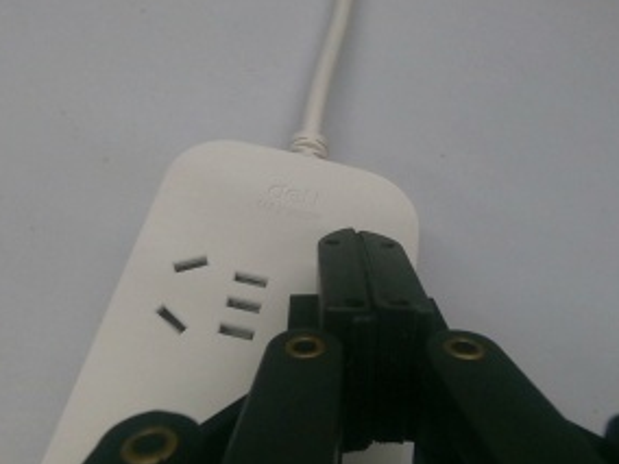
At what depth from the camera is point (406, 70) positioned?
8.11 inches

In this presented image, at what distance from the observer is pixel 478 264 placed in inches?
6.32

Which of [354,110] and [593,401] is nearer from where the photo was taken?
[593,401]

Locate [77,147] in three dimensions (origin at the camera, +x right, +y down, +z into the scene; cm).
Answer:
(-7.9, -2.9, 16.0)

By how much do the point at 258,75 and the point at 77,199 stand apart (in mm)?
85

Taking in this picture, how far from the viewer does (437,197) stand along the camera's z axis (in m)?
0.17

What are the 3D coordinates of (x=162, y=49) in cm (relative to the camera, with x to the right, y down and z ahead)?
(-5.9, -7.3, 19.0)

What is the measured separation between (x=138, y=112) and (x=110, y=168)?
0.03 metres

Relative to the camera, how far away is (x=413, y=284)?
82 mm

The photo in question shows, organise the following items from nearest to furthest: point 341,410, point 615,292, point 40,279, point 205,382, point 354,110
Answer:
point 341,410, point 205,382, point 40,279, point 615,292, point 354,110

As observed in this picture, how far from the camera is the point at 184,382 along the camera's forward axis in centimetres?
10.0

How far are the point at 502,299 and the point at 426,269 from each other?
1.04 inches

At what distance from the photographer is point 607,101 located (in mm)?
216

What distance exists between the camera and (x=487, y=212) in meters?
0.17

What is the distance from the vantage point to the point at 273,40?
20.2 centimetres

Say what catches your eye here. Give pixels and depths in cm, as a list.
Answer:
- socket group (216, 303): 11.0 cm

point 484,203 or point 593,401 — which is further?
point 484,203

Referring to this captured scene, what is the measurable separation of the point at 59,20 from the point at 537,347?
8.44 inches
